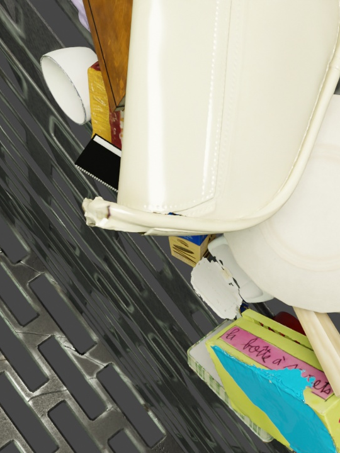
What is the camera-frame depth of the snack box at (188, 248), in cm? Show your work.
Edge pixels: (168, 238), (214, 238)
Actual size parallel to the image plane ~ 6.5 cm
Size in pixels = 214 - 168 = 46 px
Focal length ~ 580 px
Depth = focal length * actual size / size in pixels = 580 * 6.5 / 46 = 82.0 cm
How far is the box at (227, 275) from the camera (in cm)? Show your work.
Edge pixels: (215, 238), (265, 301)
Actual size parallel to the image plane ~ 10.8 cm
Size in pixels = sqrt((265 - 215)**2 + (301 - 238)**2) = 80 px
Depth = focal length * actual size / size in pixels = 580 * 10.8 / 80 = 78.3 cm
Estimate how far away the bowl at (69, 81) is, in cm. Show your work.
Edge pixels: (78, 46), (78, 124)
Actual size parallel to the image plane ~ 11.9 cm
Size in pixels = 124 - 46 = 78 px
Depth = focal length * actual size / size in pixels = 580 * 11.9 / 78 = 88.5 cm
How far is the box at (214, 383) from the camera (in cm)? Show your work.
Edge pixels: (226, 319), (268, 442)
Actual size parallel to the image plane ~ 22.3 cm
Size in pixels = sqrt((268 - 226)**2 + (442 - 319)**2) = 130 px
Depth = focal length * actual size / size in pixels = 580 * 22.3 / 130 = 99.5 cm
